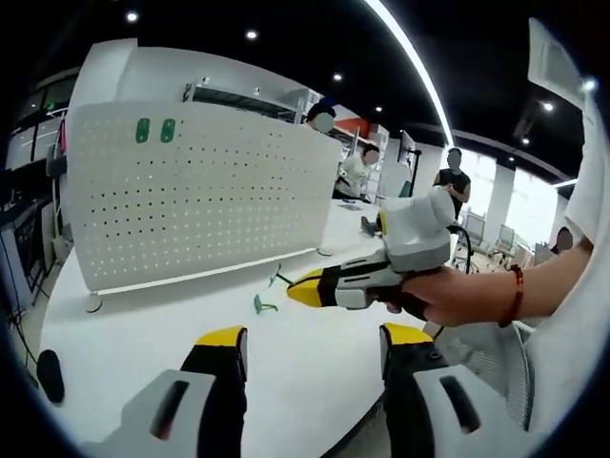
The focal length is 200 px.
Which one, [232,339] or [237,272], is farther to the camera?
[237,272]

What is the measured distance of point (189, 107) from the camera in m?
0.269

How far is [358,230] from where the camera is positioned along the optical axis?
40.92 inches

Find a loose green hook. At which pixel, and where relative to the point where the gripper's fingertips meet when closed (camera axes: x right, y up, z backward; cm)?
(263,305), offset (-8.8, -8.9, -24.3)

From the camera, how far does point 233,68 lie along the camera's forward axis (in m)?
2.026

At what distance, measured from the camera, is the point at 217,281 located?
0.416 metres

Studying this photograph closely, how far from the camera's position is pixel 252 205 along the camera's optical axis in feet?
1.506

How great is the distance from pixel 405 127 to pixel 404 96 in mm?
1594

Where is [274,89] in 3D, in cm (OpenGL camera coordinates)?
(-58.3, 234.2, -262.3)

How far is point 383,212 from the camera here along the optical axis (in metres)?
0.179

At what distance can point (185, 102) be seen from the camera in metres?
0.259

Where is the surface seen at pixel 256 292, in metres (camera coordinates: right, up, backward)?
(-0.115, -0.127, -0.415)

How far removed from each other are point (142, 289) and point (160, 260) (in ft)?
0.269

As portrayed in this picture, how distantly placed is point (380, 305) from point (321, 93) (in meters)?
4.101

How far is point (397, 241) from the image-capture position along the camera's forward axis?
0.164 meters

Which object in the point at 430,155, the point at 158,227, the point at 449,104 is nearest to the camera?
the point at 158,227

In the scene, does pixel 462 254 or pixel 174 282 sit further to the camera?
pixel 462 254

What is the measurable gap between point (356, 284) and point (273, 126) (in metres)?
0.396
